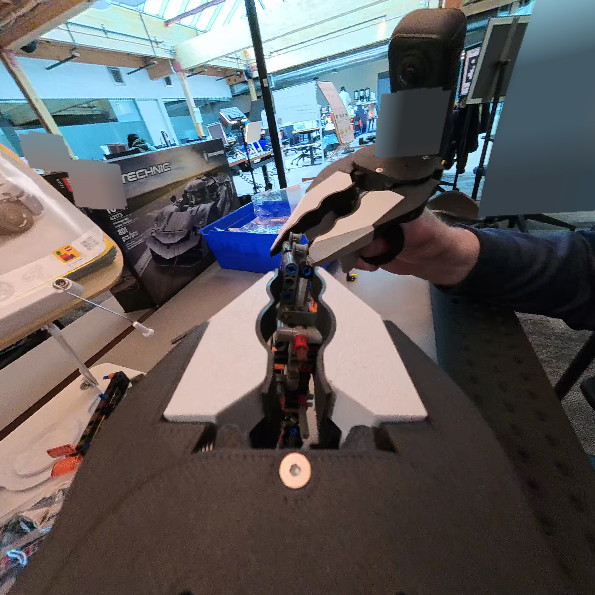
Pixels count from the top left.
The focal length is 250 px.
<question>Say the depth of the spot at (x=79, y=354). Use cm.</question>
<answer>43 cm.</answer>
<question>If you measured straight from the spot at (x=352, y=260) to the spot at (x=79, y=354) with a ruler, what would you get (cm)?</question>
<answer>About 49 cm apart.</answer>
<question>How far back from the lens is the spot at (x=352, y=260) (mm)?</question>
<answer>Roughly 218 mm.</answer>
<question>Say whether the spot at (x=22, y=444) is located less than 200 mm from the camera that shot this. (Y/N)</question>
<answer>N</answer>
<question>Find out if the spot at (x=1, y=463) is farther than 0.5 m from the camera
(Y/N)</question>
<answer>N</answer>
